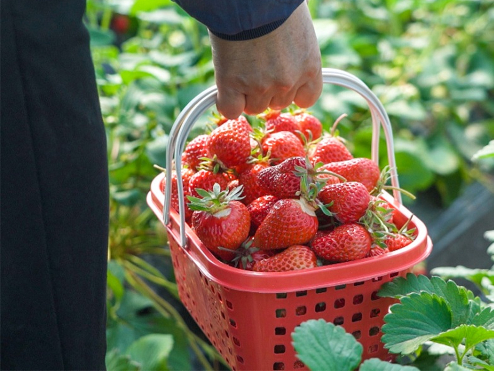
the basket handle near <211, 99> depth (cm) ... 95.5
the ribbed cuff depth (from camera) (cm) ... 88.0
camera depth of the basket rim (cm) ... 91.1
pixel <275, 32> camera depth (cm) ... 88.8
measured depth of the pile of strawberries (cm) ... 97.1
